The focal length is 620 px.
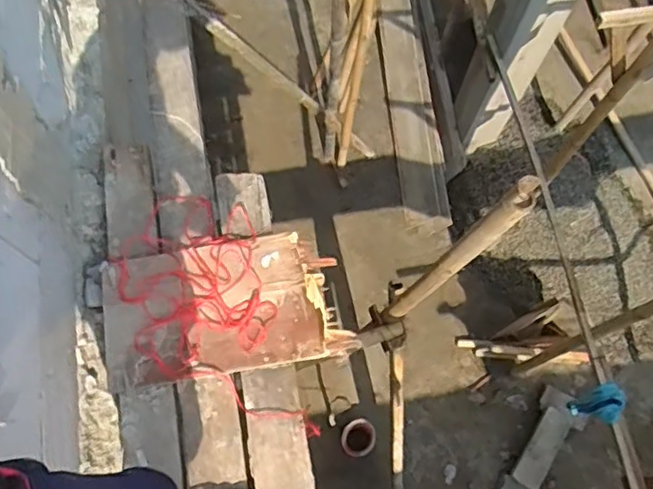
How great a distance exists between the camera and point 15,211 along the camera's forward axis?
1090mm

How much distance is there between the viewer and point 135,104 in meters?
1.927

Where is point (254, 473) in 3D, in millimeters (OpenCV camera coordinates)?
(-140, 444, 1204)

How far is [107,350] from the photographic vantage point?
4.249ft

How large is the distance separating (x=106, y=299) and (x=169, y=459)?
1.175 feet

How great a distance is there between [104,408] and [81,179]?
50.7cm

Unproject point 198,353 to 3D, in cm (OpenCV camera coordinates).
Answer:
(-26.0, 22.3, 126.5)

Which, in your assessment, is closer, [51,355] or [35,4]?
[51,355]

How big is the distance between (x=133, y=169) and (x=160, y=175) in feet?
0.214

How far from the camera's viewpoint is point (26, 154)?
3.815ft

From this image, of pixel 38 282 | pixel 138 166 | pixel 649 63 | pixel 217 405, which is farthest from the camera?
pixel 649 63

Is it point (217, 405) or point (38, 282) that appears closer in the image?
point (38, 282)

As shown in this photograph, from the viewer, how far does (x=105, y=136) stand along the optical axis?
1.496 m

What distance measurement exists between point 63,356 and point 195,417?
0.282 meters

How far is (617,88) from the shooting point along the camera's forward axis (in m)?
2.550

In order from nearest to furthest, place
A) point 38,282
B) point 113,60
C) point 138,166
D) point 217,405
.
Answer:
point 38,282 → point 217,405 → point 138,166 → point 113,60

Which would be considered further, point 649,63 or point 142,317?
point 649,63

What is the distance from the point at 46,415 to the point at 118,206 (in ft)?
1.591

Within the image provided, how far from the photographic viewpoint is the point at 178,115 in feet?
4.880

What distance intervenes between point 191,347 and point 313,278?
287 millimetres

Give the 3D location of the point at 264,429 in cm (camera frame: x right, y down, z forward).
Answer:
(-12.2, 36.7, 123.2)

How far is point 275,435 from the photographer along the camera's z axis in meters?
1.224

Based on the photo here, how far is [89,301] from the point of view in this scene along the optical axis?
4.338 feet
